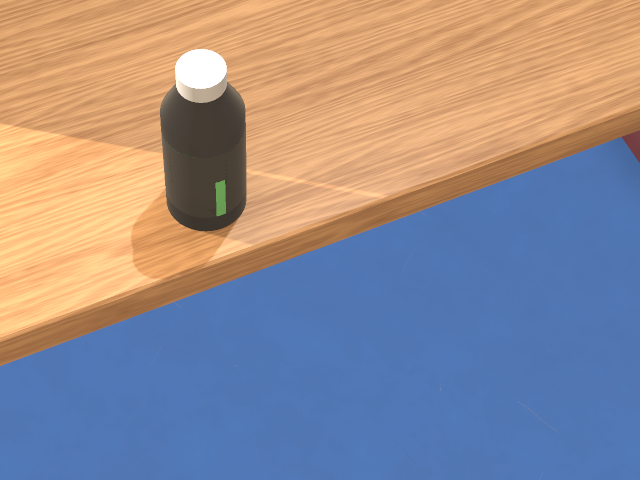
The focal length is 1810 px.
Could you work out the distance between the point at [244, 156] and the bottle at [204, 144]? (in millimetres) A rough figure will do.
~47 millimetres
Judging from the image, how far is the point at [294, 311] from the point at [245, 179]? (in millimetres) A rough figure will do.
~796 millimetres
How far away does the point at [206, 164] sit from the point where this was shot? (in millimetres) A rough figure will do.
~1087 millimetres
